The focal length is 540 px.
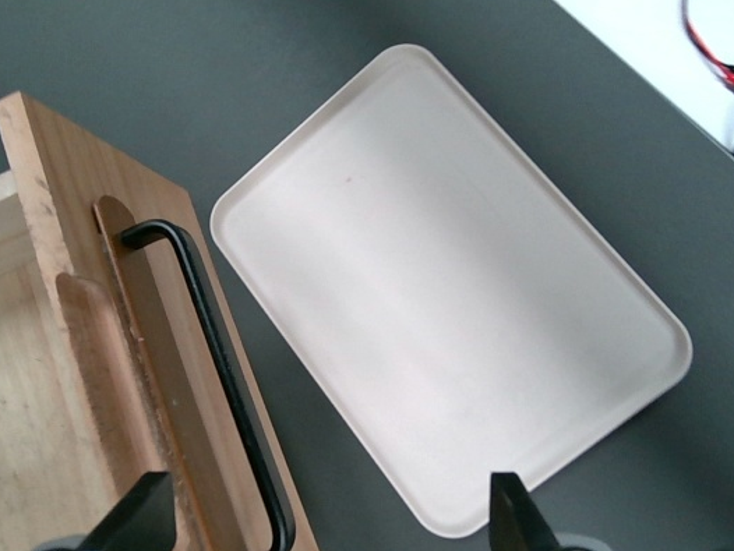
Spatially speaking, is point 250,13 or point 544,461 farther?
point 250,13

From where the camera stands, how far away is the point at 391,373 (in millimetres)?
482

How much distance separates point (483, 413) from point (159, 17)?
0.525 meters

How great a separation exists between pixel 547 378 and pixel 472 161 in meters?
0.203

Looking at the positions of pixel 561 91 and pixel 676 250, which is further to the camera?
pixel 561 91

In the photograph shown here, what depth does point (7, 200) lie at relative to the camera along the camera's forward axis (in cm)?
26.9

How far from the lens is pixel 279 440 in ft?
1.620

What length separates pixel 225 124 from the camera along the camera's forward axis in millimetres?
548

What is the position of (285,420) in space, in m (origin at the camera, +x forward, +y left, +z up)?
(0.495, 0.076, -0.136)

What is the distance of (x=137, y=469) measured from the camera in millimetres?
206

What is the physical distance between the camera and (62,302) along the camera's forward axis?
0.679ft

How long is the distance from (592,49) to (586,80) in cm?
2.9

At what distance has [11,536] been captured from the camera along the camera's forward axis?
0.321 m

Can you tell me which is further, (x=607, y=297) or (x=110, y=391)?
(x=607, y=297)

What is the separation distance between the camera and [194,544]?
207 millimetres

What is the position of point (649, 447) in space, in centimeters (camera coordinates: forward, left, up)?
(43.3, -23.0, -14.0)

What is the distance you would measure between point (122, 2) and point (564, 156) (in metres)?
0.497

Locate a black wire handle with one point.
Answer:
[232,382]
